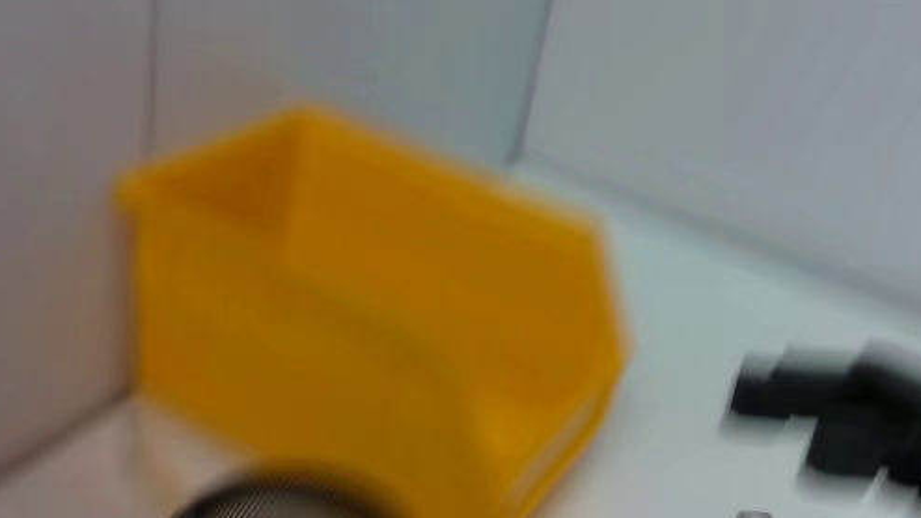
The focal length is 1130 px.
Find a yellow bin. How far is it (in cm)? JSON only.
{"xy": [362, 310], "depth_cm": 46.9}
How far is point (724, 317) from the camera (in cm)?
71.8
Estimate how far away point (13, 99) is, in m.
0.438
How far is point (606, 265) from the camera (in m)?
0.557
